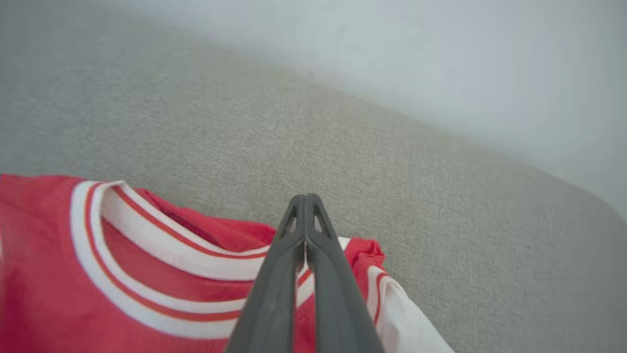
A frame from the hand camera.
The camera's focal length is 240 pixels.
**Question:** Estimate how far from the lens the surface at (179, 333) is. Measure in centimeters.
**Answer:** The surface at (179, 333) sits about 10.7 cm away.

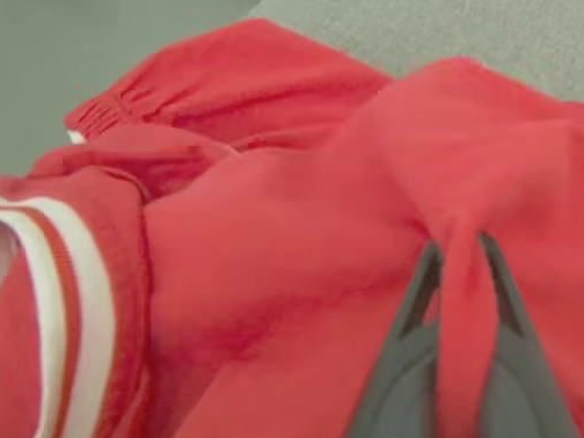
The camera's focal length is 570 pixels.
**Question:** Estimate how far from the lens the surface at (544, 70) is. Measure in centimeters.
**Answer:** The surface at (544, 70) sits about 30.2 cm away.

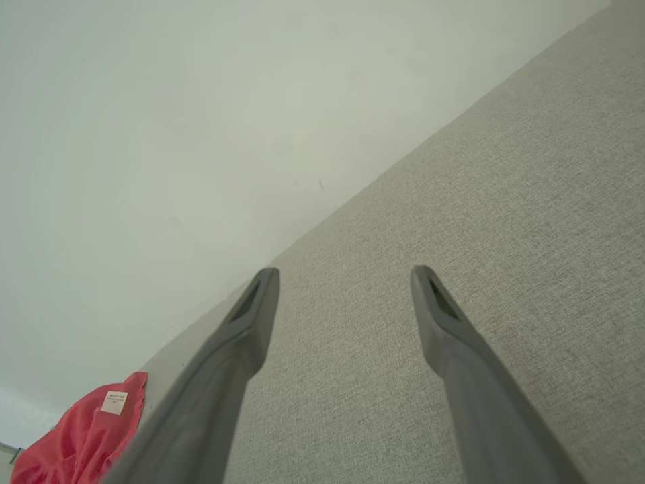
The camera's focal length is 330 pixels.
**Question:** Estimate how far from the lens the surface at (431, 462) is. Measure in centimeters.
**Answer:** The surface at (431, 462) sits about 15.6 cm away.

